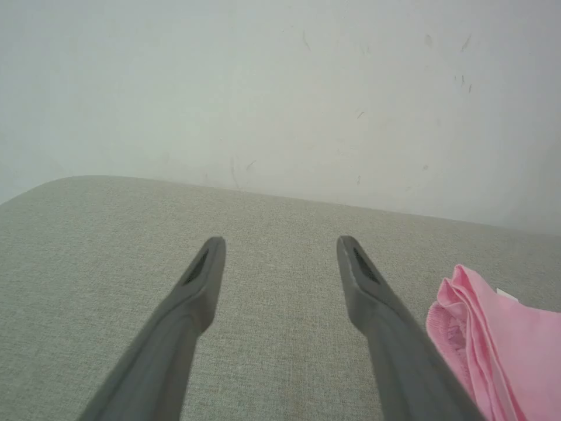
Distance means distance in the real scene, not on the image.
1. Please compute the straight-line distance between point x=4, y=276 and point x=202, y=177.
~15.8in
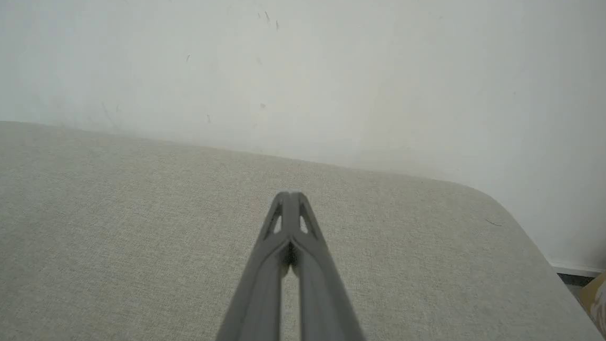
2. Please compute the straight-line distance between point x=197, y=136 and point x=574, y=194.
~33.9in
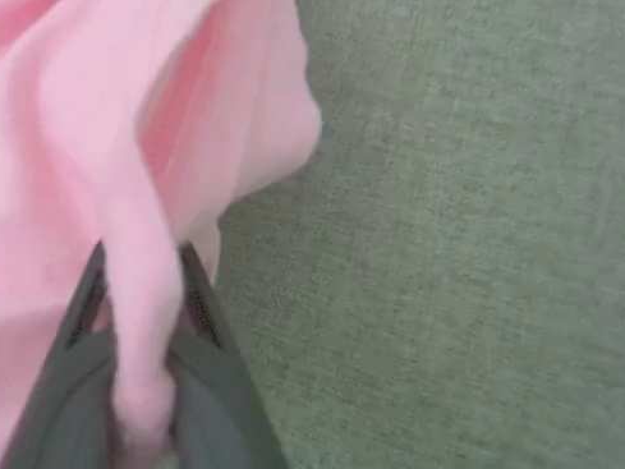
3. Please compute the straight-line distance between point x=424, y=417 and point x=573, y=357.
~1.2in
